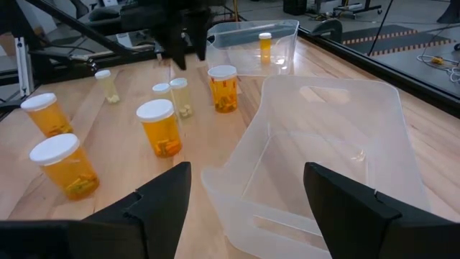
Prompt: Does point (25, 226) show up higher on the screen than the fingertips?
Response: no

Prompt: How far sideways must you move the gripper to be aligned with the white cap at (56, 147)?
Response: 7.4 in left

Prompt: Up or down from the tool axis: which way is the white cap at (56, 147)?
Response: down

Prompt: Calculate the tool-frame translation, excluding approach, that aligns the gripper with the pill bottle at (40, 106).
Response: 11.2 in left, 1.2 in down

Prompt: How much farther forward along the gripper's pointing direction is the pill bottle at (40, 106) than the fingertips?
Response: about 9.1 in

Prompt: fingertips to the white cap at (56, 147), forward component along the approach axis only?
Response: about 4.7 in

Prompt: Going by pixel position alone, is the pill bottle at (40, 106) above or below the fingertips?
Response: above

